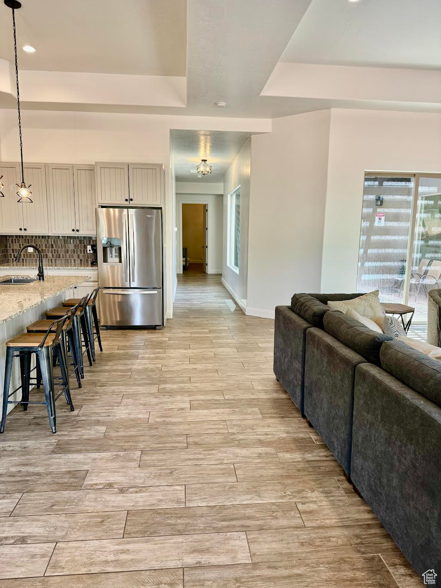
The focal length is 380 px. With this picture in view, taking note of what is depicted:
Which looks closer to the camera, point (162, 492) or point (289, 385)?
point (162, 492)

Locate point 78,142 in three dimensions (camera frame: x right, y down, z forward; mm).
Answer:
(-2133, -2282, 5734)

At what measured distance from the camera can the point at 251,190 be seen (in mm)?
6227

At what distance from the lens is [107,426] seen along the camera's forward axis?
9.39ft

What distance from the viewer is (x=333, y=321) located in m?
2.62

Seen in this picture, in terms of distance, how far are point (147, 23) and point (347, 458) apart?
4.16 metres

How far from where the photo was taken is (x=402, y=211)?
18.7 ft

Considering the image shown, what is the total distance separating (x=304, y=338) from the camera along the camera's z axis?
9.45ft

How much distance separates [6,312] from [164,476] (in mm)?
1441

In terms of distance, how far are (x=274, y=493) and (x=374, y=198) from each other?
470 cm

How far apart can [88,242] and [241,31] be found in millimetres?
3893

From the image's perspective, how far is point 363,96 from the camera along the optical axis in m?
4.91

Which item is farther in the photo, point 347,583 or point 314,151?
point 314,151

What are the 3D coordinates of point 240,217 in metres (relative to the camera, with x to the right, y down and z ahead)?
(0.39, -1.47, 7.33)

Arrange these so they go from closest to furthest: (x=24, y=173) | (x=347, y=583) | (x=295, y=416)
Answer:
(x=347, y=583) < (x=295, y=416) < (x=24, y=173)

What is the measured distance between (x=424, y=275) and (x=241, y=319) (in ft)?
9.55

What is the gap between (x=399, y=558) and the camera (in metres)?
1.71

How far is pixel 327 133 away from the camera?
5383 millimetres

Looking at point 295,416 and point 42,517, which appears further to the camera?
point 295,416

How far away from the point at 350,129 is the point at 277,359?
3.66 metres

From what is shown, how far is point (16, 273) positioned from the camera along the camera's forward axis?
5.68m

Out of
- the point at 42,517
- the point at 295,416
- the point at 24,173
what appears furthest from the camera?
the point at 24,173

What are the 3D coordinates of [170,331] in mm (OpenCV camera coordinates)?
(-731, 554, 5605)
